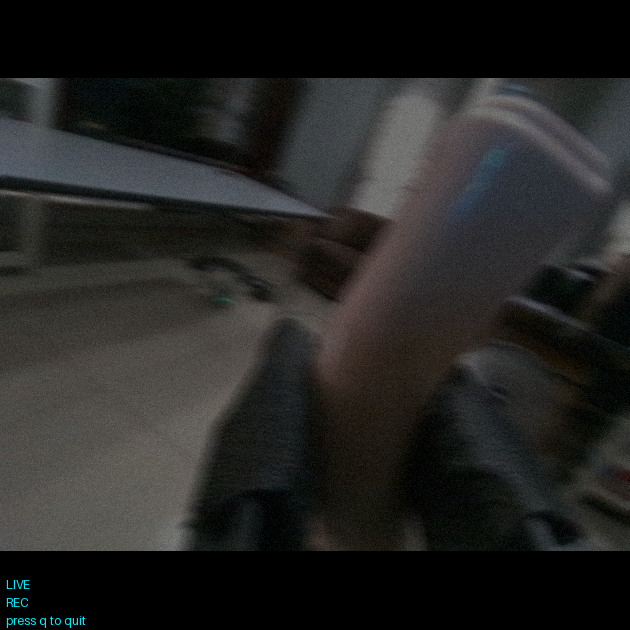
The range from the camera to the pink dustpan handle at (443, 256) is 6.3 centimeters.
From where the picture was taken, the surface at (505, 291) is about 6.5 centimeters away.
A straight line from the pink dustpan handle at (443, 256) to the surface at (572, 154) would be 2.7 centimeters long.
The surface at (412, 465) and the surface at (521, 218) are 4.5 centimeters apart.
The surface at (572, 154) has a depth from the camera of 6.5 centimeters.
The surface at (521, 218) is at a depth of 6.3 centimeters.
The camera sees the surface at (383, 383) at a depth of 6.5 centimeters.
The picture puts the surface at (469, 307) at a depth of 6.4 centimeters.
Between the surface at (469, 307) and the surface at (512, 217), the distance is 1.5 centimeters.
